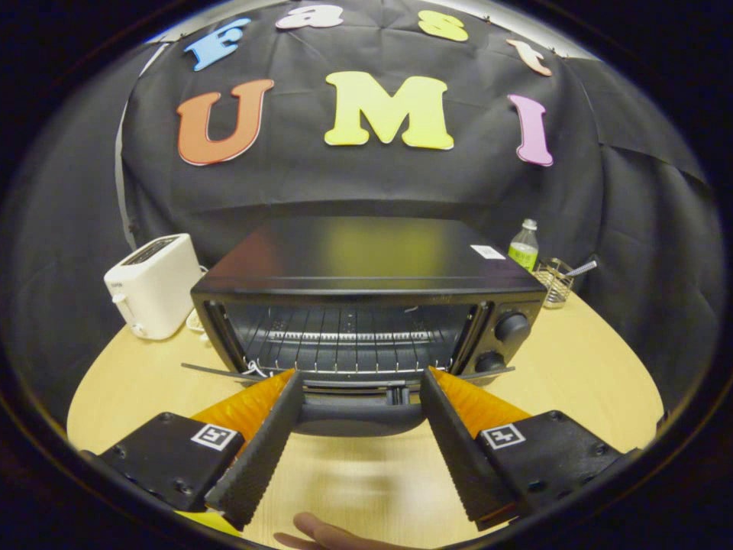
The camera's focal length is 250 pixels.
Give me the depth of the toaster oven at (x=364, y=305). 18.8 centimeters
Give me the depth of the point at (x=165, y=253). 34.3 centimeters
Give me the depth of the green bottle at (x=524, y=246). 40.3 centimeters
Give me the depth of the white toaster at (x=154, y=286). 31.2 centimeters
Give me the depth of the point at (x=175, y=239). 39.9 centimeters
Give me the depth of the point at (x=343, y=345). 31.7 centimeters
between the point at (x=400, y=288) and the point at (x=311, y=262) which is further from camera the point at (x=311, y=262)
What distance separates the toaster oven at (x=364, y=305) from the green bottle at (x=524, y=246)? 37.9 centimeters
